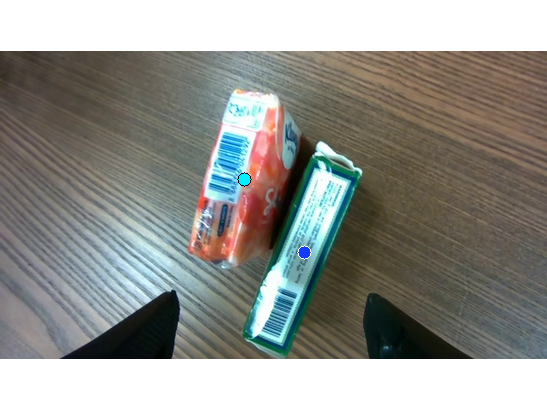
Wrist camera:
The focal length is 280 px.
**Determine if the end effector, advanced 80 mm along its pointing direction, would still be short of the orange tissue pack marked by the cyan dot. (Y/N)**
N.

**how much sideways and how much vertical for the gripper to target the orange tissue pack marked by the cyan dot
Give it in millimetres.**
Left 11 mm, up 33 mm.

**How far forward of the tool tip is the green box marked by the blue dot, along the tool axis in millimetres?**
Around 35 mm.

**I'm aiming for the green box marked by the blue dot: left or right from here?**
Right.

